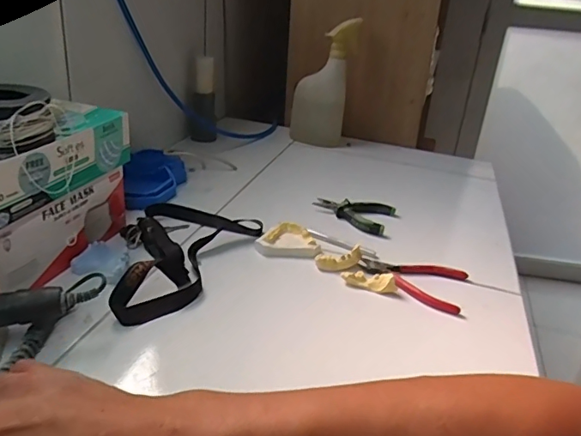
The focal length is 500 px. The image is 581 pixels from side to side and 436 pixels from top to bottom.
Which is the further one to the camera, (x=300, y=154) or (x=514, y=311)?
(x=300, y=154)

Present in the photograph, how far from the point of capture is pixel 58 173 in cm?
48.3

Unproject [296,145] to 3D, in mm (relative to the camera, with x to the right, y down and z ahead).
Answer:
(12, -145, 999)

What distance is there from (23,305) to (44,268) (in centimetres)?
9.3

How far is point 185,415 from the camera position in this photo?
28.4 cm

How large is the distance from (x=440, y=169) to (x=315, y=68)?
32.3cm

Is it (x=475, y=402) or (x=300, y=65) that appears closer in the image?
(x=475, y=402)

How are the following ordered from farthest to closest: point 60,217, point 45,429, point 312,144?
point 312,144 → point 60,217 → point 45,429

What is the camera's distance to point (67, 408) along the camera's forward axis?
0.901 ft

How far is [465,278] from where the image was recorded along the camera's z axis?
0.591 meters

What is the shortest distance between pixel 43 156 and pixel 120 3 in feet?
1.031

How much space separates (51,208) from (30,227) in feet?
0.093

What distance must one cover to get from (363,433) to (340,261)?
0.317 meters

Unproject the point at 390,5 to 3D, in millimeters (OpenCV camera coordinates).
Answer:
(178, -380, 895)

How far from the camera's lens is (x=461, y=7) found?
143.6cm

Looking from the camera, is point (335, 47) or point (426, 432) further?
point (335, 47)

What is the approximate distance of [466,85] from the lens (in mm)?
1609

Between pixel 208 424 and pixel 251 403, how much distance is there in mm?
28

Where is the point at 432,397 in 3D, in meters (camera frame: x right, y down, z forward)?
(0.081, 0.102, 0.285)

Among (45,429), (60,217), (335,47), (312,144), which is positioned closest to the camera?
(45,429)

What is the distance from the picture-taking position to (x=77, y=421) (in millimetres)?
271

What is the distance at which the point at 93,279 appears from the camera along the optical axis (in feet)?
1.497

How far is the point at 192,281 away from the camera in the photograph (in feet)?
1.780
